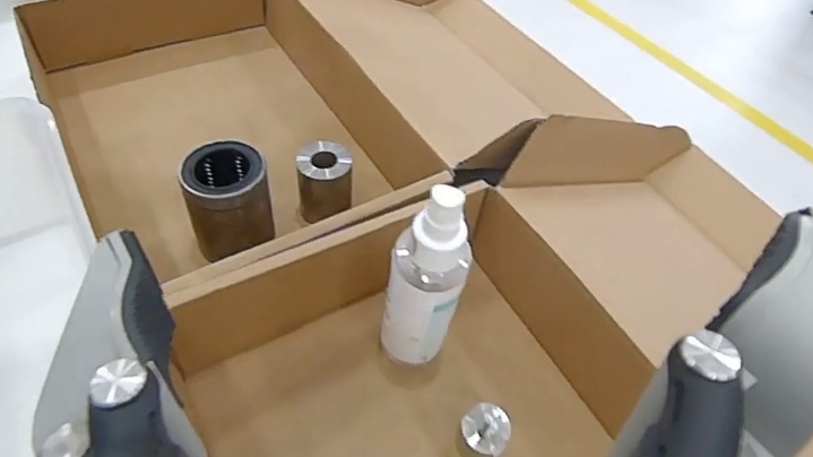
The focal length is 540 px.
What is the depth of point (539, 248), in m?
0.336
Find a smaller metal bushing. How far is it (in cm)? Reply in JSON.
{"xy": [322, 178], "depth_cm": 36.5}
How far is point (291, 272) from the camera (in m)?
0.305
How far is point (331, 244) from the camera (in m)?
0.311
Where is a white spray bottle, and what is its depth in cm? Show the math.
Position in the image: (418, 302)
Endpoints: (390, 262), (464, 287)
Apparent span = √((464 − 390)² + (287 − 262)²) = 78 px
True span ≈ 4.0 cm
Distance = focal length × true span / apparent span = 540 × 4.0 / 78 = 27.7 cm
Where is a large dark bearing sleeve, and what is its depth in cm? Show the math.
Position in the image: (227, 192)
Endpoints: (187, 210), (268, 185)
Apparent span = √((268 − 187)² + (210 − 185)²) = 85 px
True span ≈ 4.9 cm
Distance = focal length × true span / apparent span = 540 × 4.9 / 85 = 31.1 cm
